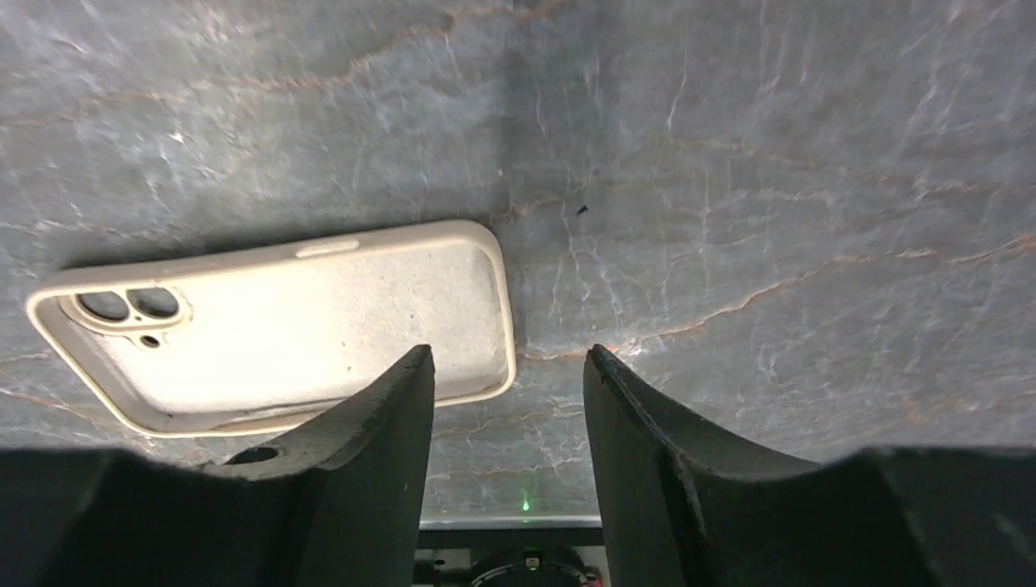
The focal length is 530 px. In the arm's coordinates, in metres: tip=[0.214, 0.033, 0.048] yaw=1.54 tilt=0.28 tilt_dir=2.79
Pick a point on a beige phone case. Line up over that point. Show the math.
Beige phone case: pixel (299, 314)
Going straight down, the gripper lands at: (500, 282)
Offset right in the image ~ -0.070 m
Offset up in the image ~ -0.011 m
Image right, in the arm's axes = (cos(yaw), sin(yaw)) = (cos(1.54), sin(1.54)) = (0.031, 1.000)
Image up, in the arm's axes = (-sin(yaw), cos(yaw)) = (-1.000, 0.031)
Move = offset right * image right + offset up * image up = -0.070 * (0.031, 1.000) + (-0.011) * (-1.000, 0.031) = (0.009, -0.070) m
New position = tip + move = (0.214, 0.033) + (0.009, -0.070) = (0.223, -0.037) m
Distance to move = sqrt(0.009**2 + (-0.070)**2) = 0.071 m
Lined up before moving (within 0.02 m)? 0.071 >= 0.02, so no
